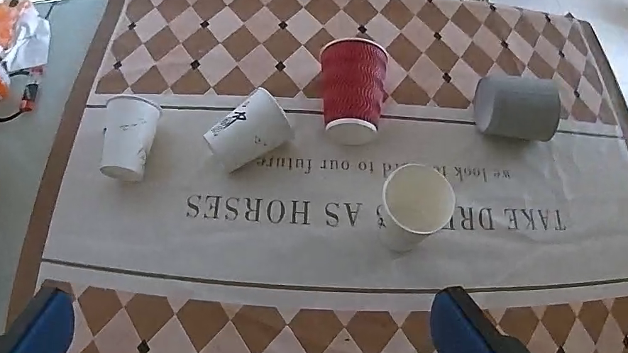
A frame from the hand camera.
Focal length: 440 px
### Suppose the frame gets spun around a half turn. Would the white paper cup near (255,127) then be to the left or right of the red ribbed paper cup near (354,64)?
right

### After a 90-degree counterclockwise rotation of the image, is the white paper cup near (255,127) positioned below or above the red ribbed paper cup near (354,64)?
below

